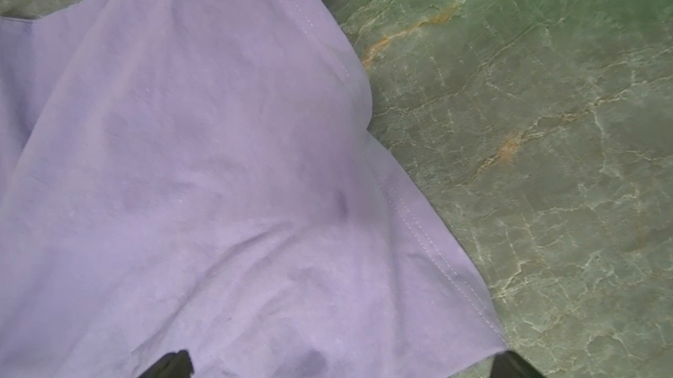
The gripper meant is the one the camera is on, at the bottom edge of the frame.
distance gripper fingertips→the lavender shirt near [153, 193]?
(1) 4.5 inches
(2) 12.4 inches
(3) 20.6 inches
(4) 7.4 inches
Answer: 4
